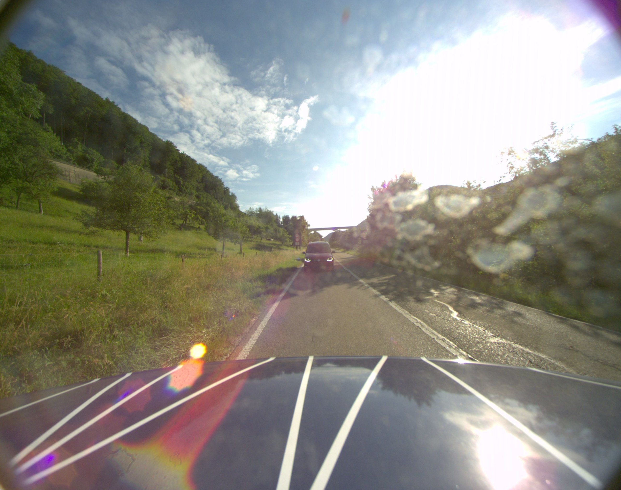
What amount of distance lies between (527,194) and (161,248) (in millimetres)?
24242

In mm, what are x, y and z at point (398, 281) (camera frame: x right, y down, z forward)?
(3831, 1480, 9627)

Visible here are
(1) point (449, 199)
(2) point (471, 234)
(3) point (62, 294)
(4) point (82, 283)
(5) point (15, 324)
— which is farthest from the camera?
(1) point (449, 199)

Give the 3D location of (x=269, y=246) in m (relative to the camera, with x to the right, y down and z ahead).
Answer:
(-9.82, -0.29, 50.24)

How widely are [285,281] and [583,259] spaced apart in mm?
9758

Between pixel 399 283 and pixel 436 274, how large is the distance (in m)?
2.59

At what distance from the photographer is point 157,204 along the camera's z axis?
12.9 metres

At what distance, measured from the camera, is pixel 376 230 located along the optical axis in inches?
818

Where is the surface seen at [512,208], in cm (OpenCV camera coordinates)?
(1041, -202, 1130)

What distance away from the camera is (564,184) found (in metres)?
9.60

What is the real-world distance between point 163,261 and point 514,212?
19648 mm

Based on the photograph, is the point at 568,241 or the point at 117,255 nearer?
the point at 568,241

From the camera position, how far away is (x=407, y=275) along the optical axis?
11.6m

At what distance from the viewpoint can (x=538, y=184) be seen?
9561 millimetres

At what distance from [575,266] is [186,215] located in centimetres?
4444

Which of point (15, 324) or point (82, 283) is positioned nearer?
point (15, 324)

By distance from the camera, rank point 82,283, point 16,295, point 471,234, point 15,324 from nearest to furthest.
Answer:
1. point 15,324
2. point 16,295
3. point 82,283
4. point 471,234

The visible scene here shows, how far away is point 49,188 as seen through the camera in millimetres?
22798

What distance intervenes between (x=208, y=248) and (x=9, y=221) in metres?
15.2

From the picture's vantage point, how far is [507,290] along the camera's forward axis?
6.67 m

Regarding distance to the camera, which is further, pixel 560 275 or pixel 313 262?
pixel 313 262

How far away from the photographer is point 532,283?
8.14 m

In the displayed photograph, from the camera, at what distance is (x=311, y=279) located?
10.7 m
